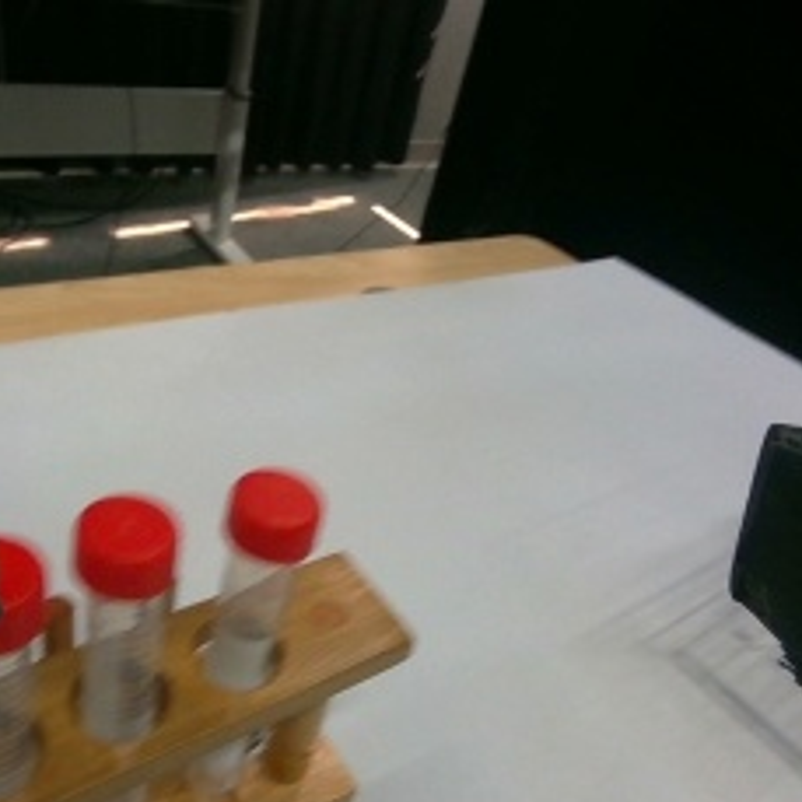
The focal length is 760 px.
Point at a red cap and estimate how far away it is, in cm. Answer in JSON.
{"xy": [124, 530], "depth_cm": 14.9}
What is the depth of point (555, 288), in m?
0.621
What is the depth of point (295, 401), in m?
0.429
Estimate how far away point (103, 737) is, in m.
0.162
